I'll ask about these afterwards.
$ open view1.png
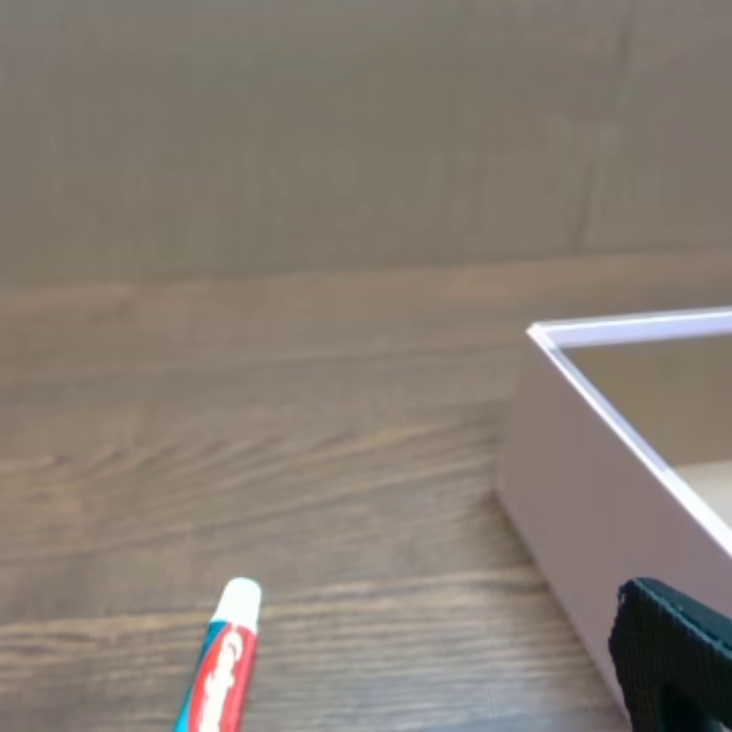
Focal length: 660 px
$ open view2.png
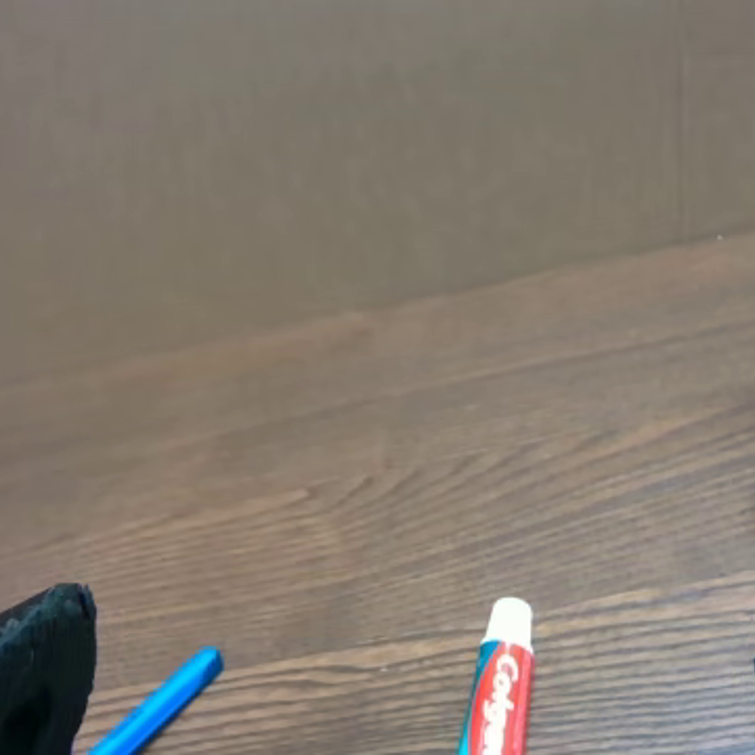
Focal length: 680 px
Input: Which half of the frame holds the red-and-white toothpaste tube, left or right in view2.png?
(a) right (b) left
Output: a
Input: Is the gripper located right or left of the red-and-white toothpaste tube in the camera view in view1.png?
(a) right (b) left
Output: a
